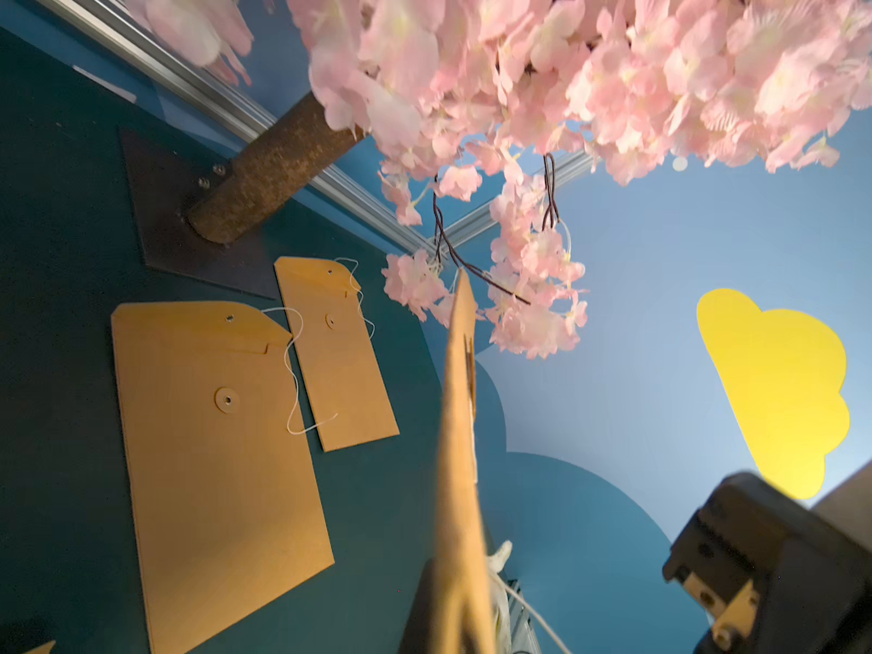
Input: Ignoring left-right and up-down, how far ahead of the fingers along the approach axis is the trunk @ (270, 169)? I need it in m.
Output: 0.303 metres from the fingertips.
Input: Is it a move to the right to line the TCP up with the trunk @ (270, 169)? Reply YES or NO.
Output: NO
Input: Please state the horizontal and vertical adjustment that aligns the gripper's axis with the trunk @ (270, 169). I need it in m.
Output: Shift 0.158 metres to the left and 0.079 metres up.
